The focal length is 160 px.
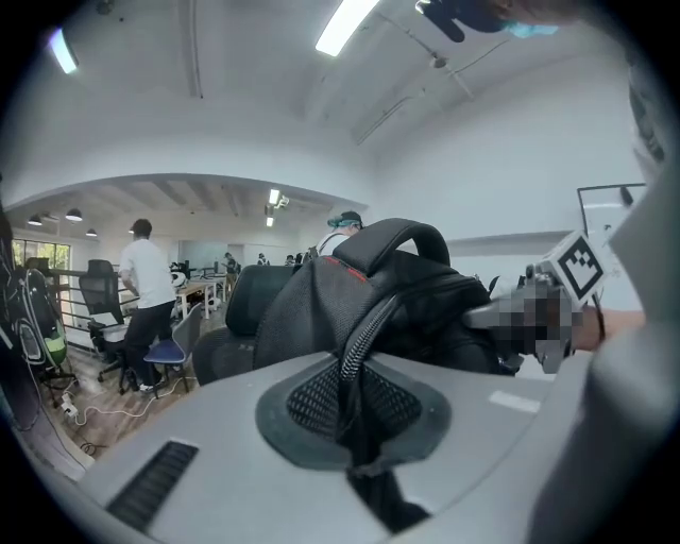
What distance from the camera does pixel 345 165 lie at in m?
2.103

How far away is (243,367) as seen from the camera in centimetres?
28.8

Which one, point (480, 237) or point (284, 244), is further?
point (284, 244)

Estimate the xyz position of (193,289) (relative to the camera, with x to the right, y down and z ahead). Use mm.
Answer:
(-2626, 336, 2221)

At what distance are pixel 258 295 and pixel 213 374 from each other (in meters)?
0.202

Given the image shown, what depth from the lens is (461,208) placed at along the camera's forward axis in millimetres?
1288

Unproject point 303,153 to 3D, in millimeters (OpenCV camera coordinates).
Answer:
(-520, -1552, 1814)

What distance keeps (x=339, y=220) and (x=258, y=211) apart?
4.959 meters

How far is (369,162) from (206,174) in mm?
2283

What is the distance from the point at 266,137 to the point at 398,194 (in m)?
1.903

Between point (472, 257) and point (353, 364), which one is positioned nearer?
point (353, 364)

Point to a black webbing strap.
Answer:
(366, 452)

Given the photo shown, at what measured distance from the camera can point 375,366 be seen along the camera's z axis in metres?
0.086

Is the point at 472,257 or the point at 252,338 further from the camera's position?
the point at 472,257

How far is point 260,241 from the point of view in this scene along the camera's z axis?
195.96 inches

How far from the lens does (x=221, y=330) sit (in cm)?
29.2

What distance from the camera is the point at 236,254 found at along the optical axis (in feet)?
15.395

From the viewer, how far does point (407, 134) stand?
5.808 ft
